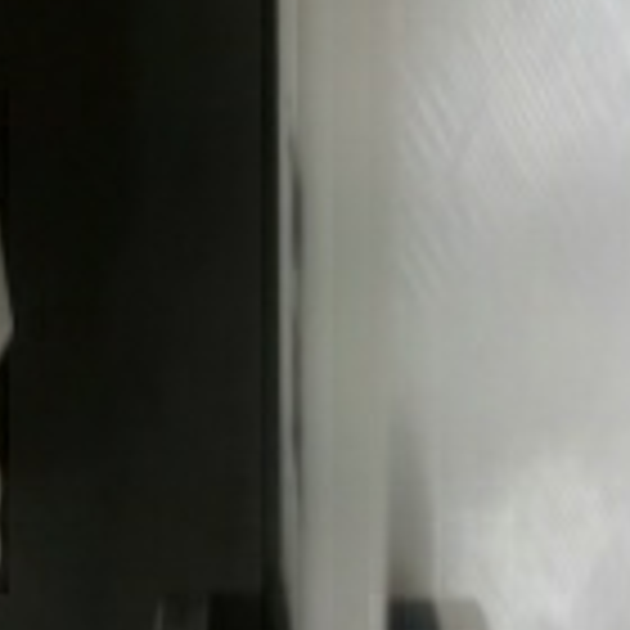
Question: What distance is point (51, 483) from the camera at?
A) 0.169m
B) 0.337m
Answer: A

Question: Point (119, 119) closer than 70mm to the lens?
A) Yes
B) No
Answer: B

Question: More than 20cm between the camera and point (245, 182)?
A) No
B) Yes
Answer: A

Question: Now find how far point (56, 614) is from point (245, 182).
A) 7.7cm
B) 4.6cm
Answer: A

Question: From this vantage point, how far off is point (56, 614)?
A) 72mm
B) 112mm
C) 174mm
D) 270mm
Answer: C

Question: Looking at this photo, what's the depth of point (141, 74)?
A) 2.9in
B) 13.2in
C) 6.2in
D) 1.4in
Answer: C

